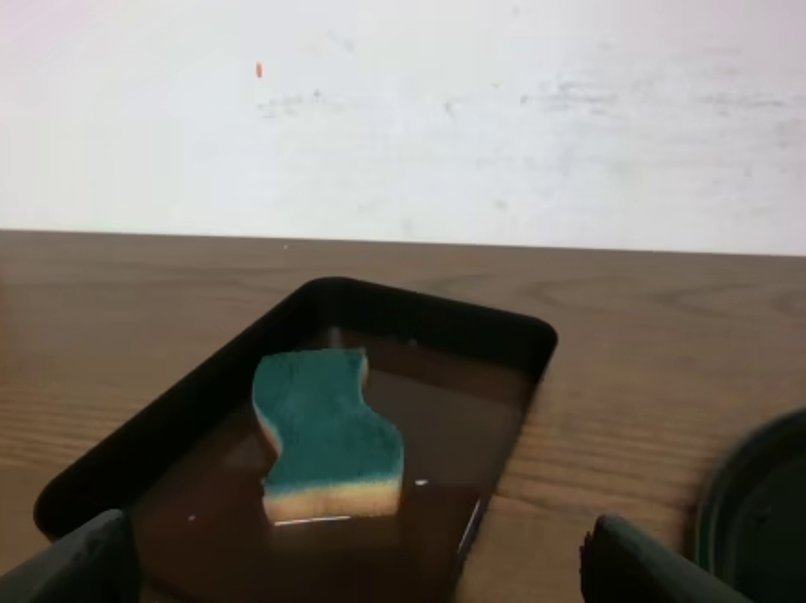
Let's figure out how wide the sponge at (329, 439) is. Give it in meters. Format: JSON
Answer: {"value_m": 0.069}
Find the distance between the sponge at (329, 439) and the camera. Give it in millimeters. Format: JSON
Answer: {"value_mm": 319}
